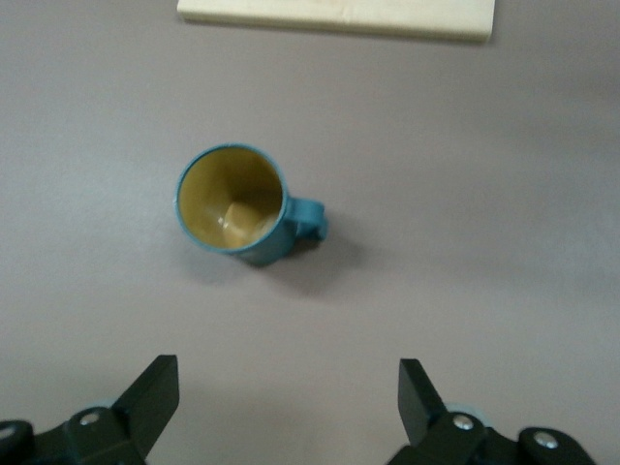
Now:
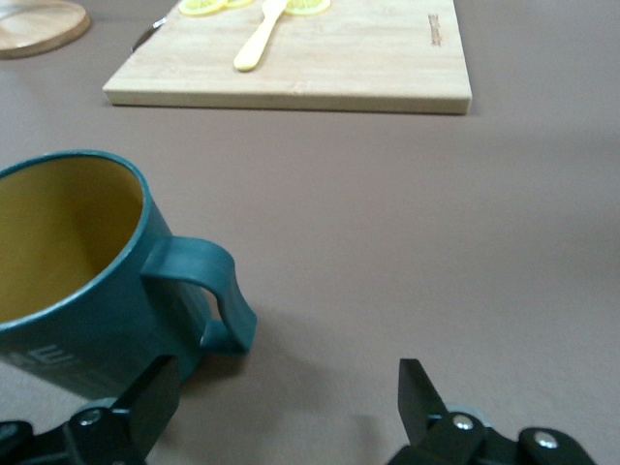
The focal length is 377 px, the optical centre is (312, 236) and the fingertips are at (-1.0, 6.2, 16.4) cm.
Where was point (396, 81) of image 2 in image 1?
[430, 10]
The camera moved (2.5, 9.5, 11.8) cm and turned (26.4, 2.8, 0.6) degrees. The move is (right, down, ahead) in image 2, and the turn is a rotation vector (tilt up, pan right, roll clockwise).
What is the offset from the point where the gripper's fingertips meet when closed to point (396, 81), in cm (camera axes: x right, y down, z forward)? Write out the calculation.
Same point in image 1: (430, 10)
Lens distortion: small
Without the rotation = (430, 10) rotated by (-26.4, -2.8, -0.6) degrees = (394, 207)
Parallax in y = 207 - 81 = 126 px
Pixels from centre = 207 - 236 = -29 px
Depth = (focal length × move down - pixels from centre × move ahead) / parallax = (377 × 9.5 - (-29) × 11.8) / 126 = (3581.5 - (-342.2)) / 126 = 3923.7 / 126 = 31.1 cm
Right of the camera = (x - centre x) × depth / focal length = (396 - 312) × 31.1 / 377 = 6.9 cm
Down from the camera = (y - centre y) × depth / focal length = (81 - 236) × 31.1 / 377 = -12.8 cm
Offset = (right, down, depth) - fingertips = (6.9, -12.8, 31.1) - (-1.0, 6.2, 16.4) = (7.9, -19.0, 14.7) cm
Would the fingertips close on that exact spot? no
